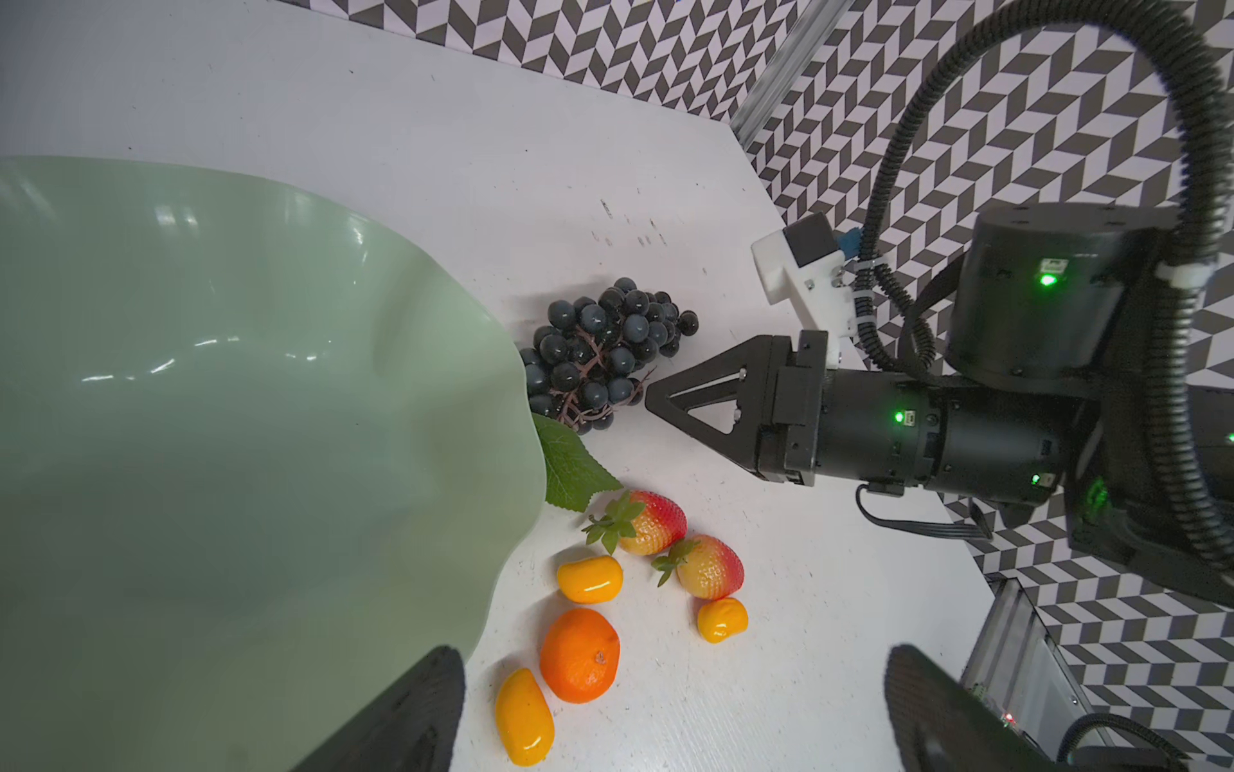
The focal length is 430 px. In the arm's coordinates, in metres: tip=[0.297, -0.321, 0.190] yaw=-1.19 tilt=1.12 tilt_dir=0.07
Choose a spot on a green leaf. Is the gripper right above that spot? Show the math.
Green leaf: at (574, 468)
Going straight down, the gripper lands at: (474, 676)
Offset right in the picture ≈ 0.032 m
Offset up in the picture ≈ 0.098 m
Picture right, in the arm's axes = (cos(yaw), sin(yaw)) = (cos(-1.19), sin(-1.19)) = (0.372, -0.928)
Picture up, in the arm's axes = (-sin(yaw), cos(yaw)) = (0.928, 0.372)
Move = offset right × picture right + offset up × picture up = 0.032 × (0.372, -0.928) + 0.098 × (0.928, 0.372) = (0.103, 0.007) m
New position = tip + move = (0.297, -0.321) + (0.103, 0.007) = (0.400, -0.314) m
Distance to move = √(0.103² + 0.007²) = 0.103 m
Lined up (within 0.02 m)? 0.103 ≥ 0.02, so no
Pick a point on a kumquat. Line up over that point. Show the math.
Kumquat: at (524, 715)
Going straight down, the gripper lands at: (474, 676)
Offset right in the picture ≈ 0.022 m
Offset up in the picture ≈ -0.015 m
Picture right, in the arm's axes = (cos(yaw), sin(yaw)) = (cos(-1.19), sin(-1.19)) = (0.372, -0.928)
Picture up, in the arm's axes = (-sin(yaw), cos(yaw)) = (0.928, 0.372)
Move = offset right × picture right + offset up × picture up = 0.022 × (0.372, -0.928) + (-0.015) × (0.928, 0.372) = (-0.006, -0.026) m
New position = tip + move = (0.297, -0.321) + (-0.006, -0.026) = (0.291, -0.347) m
Distance to move = √((-0.006)² + (-0.026)²) = 0.027 m
Lined up already (within 0.02 m)? 0.027 ≥ 0.02, so no
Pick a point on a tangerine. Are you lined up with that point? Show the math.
Tangerine: at (579, 655)
Going straight down, the gripper lands at: (474, 676)
Offset right in the picture ≈ 0.042 m
Offset up in the picture ≈ 0.008 m
Picture right, in the arm's axes = (cos(yaw), sin(yaw)) = (cos(-1.19), sin(-1.19)) = (0.372, -0.928)
Picture up, in the arm's axes = (-sin(yaw), cos(yaw)) = (0.928, 0.372)
Move = offset right × picture right + offset up × picture up = 0.042 × (0.372, -0.928) + 0.008 × (0.928, 0.372) = (0.023, -0.036) m
New position = tip + move = (0.297, -0.321) + (0.023, -0.036) = (0.320, -0.357) m
Distance to move = √(0.023² + (-0.036)²) = 0.043 m
Lined up (within 0.02 m)? 0.043 ≥ 0.02, so no
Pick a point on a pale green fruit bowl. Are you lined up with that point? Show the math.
Pale green fruit bowl: at (233, 435)
Going straight down, the gripper lands at: (474, 676)
Offset right in the picture ≈ -0.122 m
Offset up in the picture ≈ 0.082 m
Picture right, in the arm's axes = (cos(yaw), sin(yaw)) = (cos(-1.19), sin(-1.19)) = (0.372, -0.928)
Picture up, in the arm's axes = (-sin(yaw), cos(yaw)) = (0.928, 0.372)
Move = offset right × picture right + offset up × picture up = -0.122 × (0.372, -0.928) + 0.082 × (0.928, 0.372) = (0.031, 0.144) m
New position = tip + move = (0.297, -0.321) + (0.031, 0.144) = (0.328, -0.177) m
Distance to move = √(0.031² + 0.144²) = 0.147 m
Lined up (within 0.02 m)? 0.147 ≥ 0.02, so no
